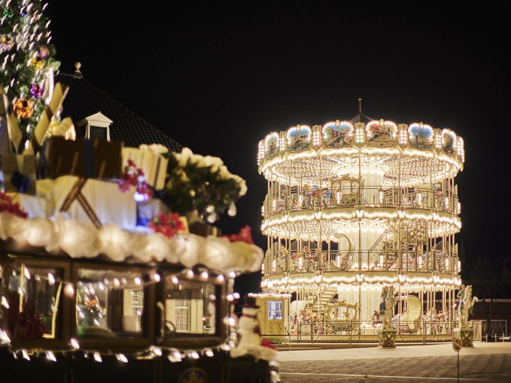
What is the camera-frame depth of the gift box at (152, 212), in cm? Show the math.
Edge pixels: (136, 211), (170, 211)
Real span across the line of sight ≈ 35.4 cm
Apparent span = 170 - 136 = 34 px
Focal length ≈ 780 px
Distance from the camera = focal length * real span / apparent span = 780 * 35.4 / 34 = 812.1 cm
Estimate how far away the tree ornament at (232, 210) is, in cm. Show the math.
Edge pixels: (234, 202), (229, 216)
Real span across the line of sight ≈ 17.5 cm
Apparent span = sqrt((234 - 229)^2 + (216 - 202)^2) = 15 px
Distance from the camera = focal length * real span / apparent span = 780 * 17.5 / 15 = 910.0 cm
